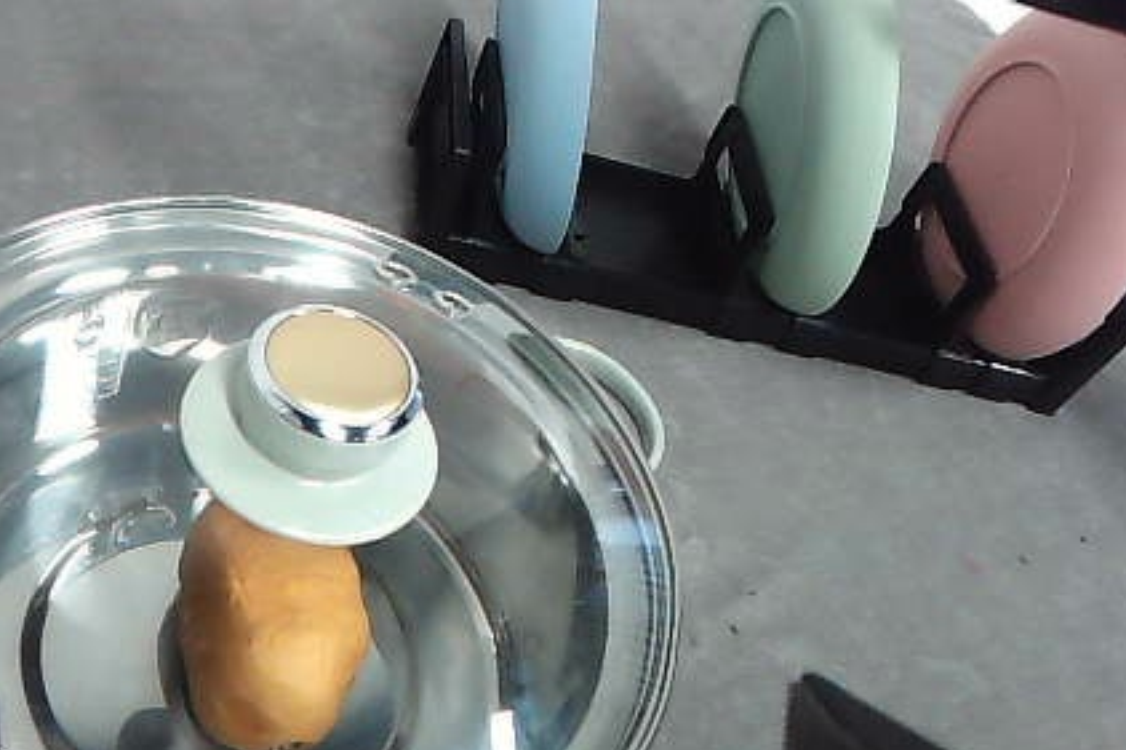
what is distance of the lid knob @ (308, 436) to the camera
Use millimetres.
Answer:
That's 298 mm.
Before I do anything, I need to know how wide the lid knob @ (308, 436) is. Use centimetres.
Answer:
Close to 6.0 cm.
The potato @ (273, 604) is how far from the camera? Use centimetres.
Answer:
Somewhere near 36.6 cm.
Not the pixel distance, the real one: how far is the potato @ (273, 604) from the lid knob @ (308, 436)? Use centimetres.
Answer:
Approximately 8.7 cm.
